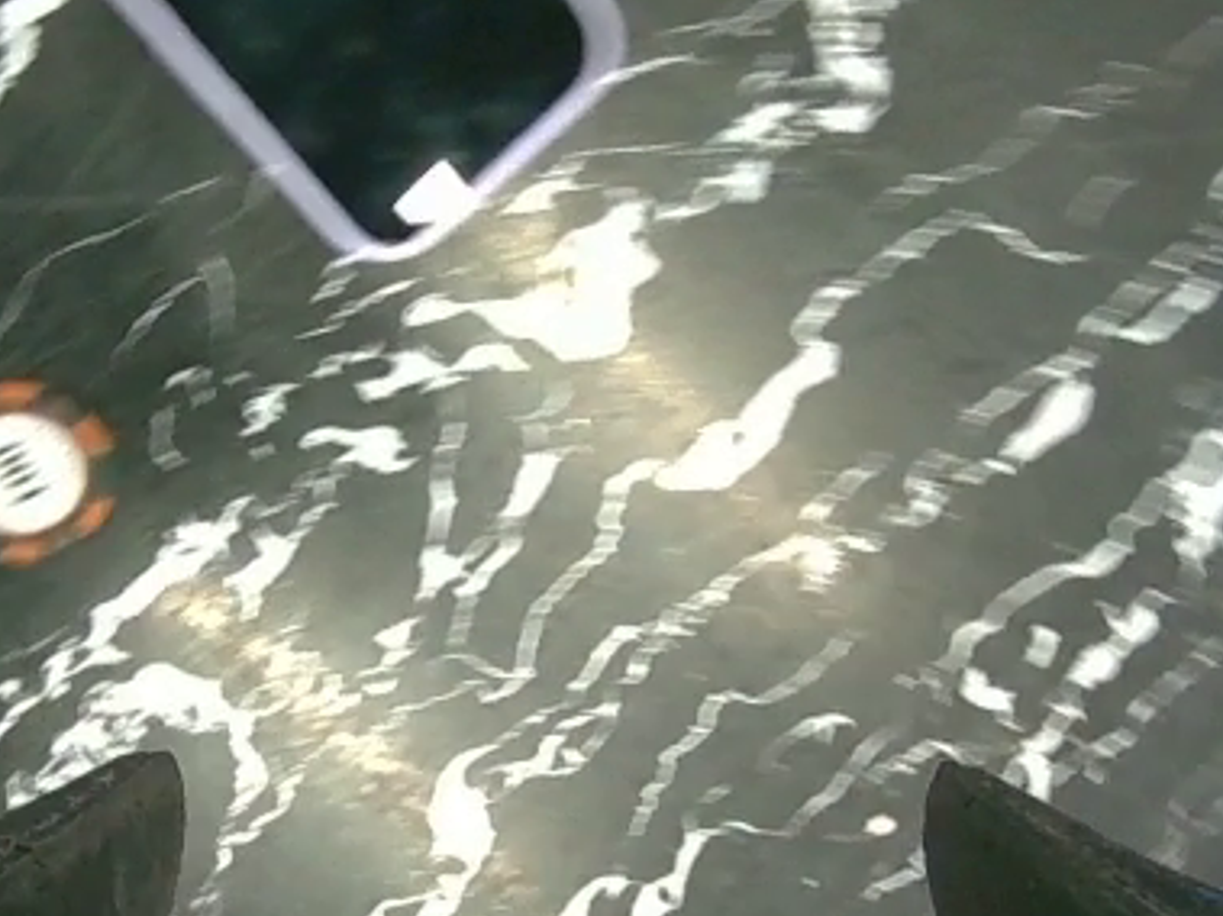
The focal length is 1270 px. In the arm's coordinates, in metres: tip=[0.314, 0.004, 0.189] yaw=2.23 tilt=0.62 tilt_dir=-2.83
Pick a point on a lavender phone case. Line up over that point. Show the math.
Lavender phone case: pixel (227, 111)
Where the gripper would land: (390, 517)
Error right in the picture ≈ -0.033 m
Error up in the picture ≈ 0.090 m
Picture right, in the arm's axes = (cos(yaw), sin(yaw)) = (cos(2.23), sin(2.23)) = (-0.612, 0.790)
Picture up, in the arm's axes = (-sin(yaw), cos(yaw)) = (-0.790, -0.612)
Move = error right * picture right + error up * picture up = -0.033 * (-0.612, 0.790) + 0.090 * (-0.790, -0.612) = (-0.051, -0.081) m
New position = tip + move = (0.314, 0.004) + (-0.051, -0.081) = (0.263, -0.077) m
Distance to move = sqrt((-0.051)^2 + (-0.081)^2) = 0.096 m
Lined up before the move (within 0.02 m)? 0.096 >= 0.02, so no
